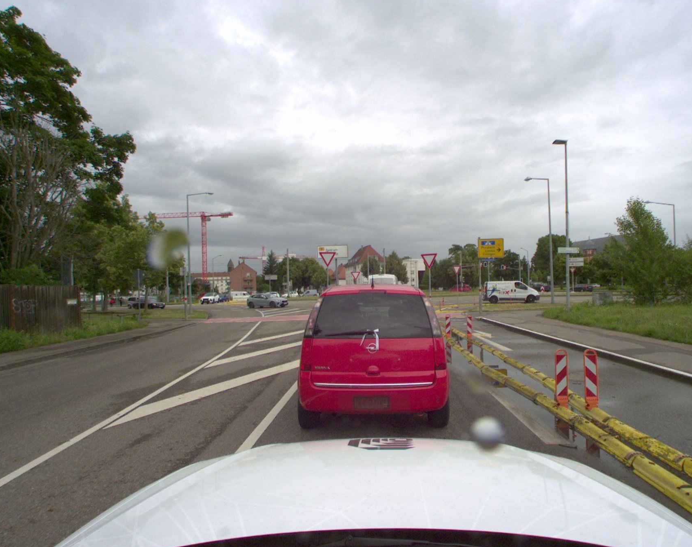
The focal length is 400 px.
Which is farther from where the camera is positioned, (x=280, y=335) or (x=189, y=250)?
(x=189, y=250)

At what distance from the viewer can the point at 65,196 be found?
16.9 metres

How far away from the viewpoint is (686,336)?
29.1 ft

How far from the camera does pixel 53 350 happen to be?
12798 millimetres

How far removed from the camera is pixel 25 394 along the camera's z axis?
7.10 m

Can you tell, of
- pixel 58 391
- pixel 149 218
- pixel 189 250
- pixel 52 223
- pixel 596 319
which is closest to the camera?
pixel 58 391

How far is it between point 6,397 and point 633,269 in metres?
24.5

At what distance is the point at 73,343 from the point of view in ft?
47.8

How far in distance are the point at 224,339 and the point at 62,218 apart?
28.5ft

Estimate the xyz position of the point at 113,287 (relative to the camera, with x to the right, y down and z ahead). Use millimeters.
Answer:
(-21802, 1446, 39454)

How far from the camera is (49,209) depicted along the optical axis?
1642 centimetres

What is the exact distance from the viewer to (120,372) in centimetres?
871

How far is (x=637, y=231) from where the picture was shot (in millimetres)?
21146

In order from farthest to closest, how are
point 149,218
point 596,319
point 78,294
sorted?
1. point 149,218
2. point 78,294
3. point 596,319

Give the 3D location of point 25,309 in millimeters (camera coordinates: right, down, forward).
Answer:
(-10846, 1242, 14374)

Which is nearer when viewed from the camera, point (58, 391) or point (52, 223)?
point (58, 391)

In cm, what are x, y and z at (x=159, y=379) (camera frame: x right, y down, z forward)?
(-342, 197, 760)

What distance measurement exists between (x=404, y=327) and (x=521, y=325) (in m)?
12.5

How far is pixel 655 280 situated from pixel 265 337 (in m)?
19.6

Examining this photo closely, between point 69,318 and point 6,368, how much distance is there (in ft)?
22.6

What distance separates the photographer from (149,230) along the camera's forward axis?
36.5 meters

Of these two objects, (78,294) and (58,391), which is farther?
(78,294)

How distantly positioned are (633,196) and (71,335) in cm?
2831
